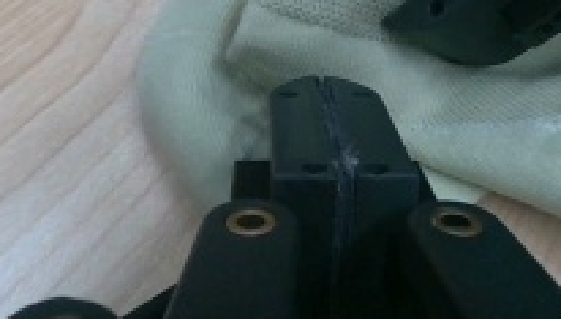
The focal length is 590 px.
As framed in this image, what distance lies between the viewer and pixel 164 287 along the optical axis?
108 mm

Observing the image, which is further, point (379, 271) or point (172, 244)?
point (172, 244)

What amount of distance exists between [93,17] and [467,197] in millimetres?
87

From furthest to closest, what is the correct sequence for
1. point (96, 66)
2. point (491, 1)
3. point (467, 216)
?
point (96, 66) > point (491, 1) > point (467, 216)

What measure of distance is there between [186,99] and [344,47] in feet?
0.098

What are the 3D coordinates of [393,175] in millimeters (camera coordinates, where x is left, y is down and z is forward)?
(-12, 2, 64)

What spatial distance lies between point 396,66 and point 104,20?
0.214 ft

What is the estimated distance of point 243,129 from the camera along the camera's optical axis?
0.104 m

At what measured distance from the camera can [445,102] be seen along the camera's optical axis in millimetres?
111

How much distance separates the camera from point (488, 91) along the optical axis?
116mm

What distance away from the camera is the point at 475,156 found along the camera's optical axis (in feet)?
0.348

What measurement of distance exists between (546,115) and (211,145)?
0.063 metres

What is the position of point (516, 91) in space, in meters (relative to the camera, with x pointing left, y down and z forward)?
(-0.046, -0.013, 0.116)

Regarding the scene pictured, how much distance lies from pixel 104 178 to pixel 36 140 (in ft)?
0.054

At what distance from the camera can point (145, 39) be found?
0.126 meters

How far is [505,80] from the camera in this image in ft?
0.392

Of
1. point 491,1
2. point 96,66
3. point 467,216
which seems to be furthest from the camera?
point 96,66

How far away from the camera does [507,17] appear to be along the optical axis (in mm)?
97

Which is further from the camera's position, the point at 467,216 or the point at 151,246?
the point at 151,246

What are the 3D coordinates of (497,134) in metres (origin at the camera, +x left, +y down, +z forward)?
(-0.038, -0.005, 0.106)

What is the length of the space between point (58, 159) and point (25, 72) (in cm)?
2.2

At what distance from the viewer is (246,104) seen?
0.107m
